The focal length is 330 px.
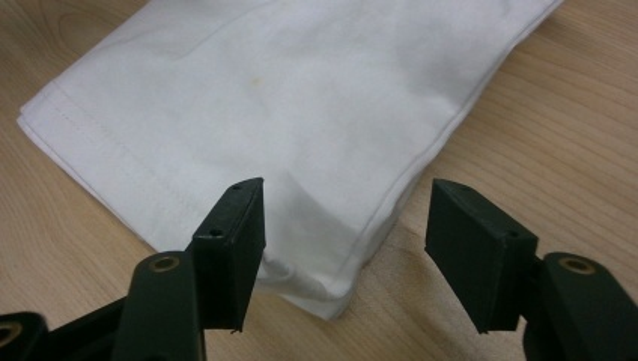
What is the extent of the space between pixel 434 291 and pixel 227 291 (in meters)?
0.082

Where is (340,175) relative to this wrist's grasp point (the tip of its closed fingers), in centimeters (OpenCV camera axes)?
(-0.1, -0.8, -0.2)

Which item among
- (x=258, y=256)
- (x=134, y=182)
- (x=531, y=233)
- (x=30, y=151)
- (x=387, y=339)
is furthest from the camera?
(x=30, y=151)

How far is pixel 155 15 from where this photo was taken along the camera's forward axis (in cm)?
17.9

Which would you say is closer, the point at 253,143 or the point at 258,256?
the point at 258,256

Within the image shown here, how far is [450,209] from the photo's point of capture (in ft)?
0.276

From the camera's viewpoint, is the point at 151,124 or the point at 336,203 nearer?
the point at 336,203

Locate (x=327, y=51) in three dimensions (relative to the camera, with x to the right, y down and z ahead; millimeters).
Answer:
(4, -57, 146)

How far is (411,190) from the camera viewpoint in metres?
0.133

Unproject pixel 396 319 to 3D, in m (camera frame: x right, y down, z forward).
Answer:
(0.028, 0.050, 0.117)

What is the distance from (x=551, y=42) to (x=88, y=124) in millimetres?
223

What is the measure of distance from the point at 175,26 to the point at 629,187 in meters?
0.217

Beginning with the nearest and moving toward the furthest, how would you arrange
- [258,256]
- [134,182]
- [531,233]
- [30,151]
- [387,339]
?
[531,233], [258,256], [387,339], [134,182], [30,151]

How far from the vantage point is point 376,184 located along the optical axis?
0.106 m

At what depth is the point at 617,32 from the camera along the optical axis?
15.3cm

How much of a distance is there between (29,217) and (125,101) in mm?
69

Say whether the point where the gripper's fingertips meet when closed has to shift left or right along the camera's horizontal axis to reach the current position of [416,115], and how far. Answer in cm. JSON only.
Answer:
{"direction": "right", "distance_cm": 2.7}

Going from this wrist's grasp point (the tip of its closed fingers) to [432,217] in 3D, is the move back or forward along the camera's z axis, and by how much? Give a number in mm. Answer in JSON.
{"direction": "back", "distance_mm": 19}

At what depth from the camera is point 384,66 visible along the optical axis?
136 millimetres

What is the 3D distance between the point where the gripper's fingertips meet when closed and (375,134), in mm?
25

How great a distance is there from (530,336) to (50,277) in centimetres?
17.3

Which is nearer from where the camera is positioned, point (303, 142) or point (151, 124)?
point (303, 142)

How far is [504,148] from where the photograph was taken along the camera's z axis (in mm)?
138

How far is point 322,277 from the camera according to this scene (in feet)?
0.323

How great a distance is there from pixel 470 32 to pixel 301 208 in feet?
0.326

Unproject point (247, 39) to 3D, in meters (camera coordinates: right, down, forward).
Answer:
(-0.034, -0.067, 0.156)

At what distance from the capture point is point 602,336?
0.049 m
